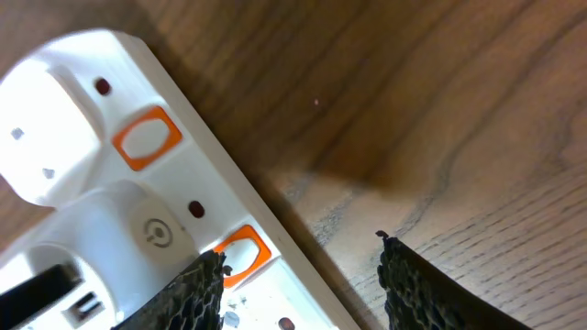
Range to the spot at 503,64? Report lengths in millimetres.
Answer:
101 mm
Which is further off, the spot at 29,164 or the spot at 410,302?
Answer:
The spot at 29,164
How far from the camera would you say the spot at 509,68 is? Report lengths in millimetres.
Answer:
101 mm
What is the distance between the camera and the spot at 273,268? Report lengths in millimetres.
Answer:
111 mm
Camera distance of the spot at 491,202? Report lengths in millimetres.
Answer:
111 mm
